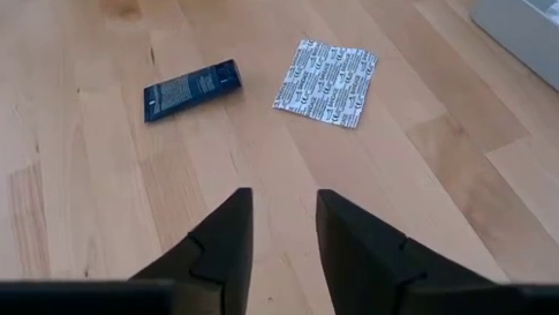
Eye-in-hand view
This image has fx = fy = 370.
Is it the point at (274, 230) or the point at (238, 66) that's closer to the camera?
the point at (274, 230)
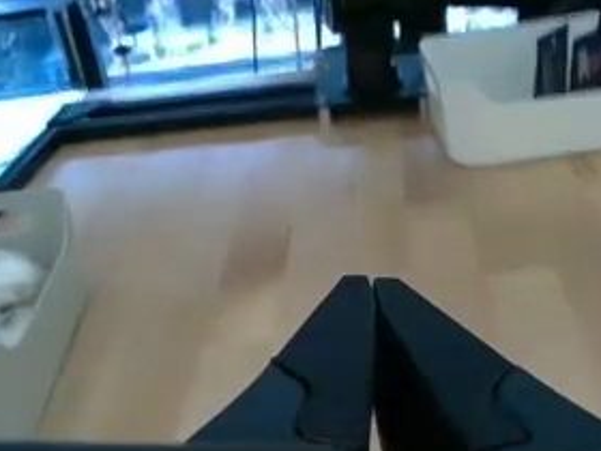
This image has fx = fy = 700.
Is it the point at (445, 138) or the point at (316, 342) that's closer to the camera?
the point at (316, 342)
